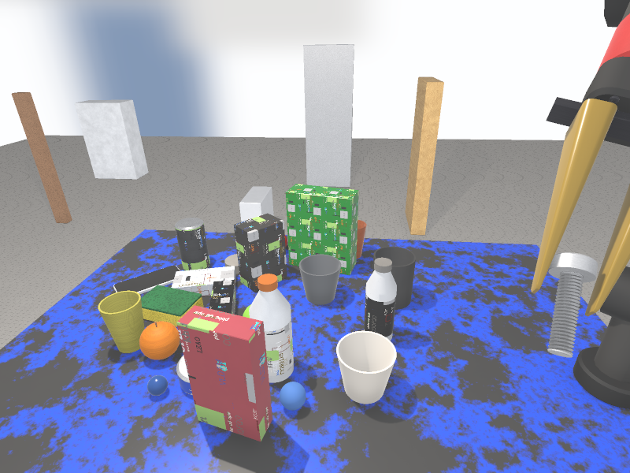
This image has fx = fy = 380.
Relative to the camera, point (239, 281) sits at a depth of eight hundred ninety-five millimetres.
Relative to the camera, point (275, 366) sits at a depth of six hundred six millimetres.
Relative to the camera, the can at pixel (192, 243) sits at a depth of eight hundred ninety-three millimetres.
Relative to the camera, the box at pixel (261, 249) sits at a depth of eight hundred nineteen millimetres.
